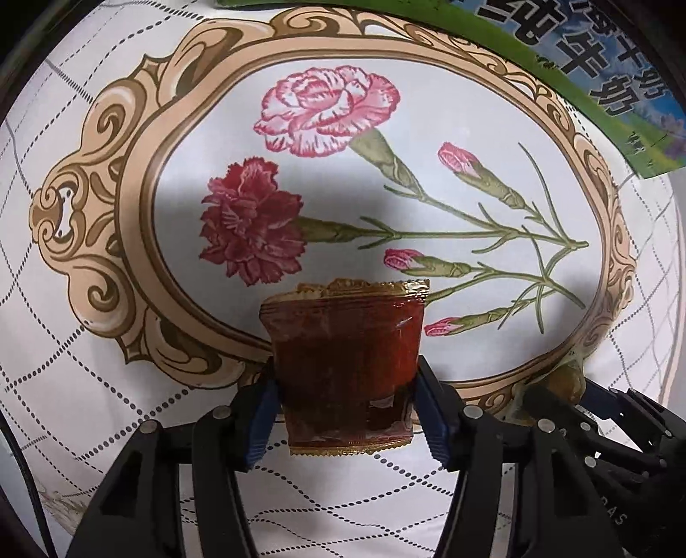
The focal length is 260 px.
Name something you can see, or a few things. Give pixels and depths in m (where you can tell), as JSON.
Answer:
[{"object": "flowered tablecloth", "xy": [129, 429]}, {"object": "red snack packet", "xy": [345, 356], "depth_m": 0.094}]

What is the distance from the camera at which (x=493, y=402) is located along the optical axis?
12.6cm

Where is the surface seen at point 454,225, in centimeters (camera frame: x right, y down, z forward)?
(3.9, -2.3, 8.6)

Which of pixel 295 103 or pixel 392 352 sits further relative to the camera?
pixel 392 352

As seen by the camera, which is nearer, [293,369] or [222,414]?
[222,414]

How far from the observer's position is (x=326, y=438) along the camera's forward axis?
0.105 metres

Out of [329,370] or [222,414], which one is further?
[329,370]

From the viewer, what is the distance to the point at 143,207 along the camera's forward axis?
76 millimetres

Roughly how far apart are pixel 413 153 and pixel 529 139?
5.8 cm

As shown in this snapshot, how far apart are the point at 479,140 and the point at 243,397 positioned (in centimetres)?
12.5

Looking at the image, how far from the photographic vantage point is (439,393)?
0.087 m

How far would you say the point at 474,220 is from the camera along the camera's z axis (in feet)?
0.278

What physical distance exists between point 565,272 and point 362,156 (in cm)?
10.5

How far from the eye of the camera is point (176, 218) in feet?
0.264

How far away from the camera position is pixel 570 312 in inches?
3.99

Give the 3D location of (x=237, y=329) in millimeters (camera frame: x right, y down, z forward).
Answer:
(-44, 17, 102)

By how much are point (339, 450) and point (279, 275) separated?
85 mm

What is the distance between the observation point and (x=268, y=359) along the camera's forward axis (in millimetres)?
107
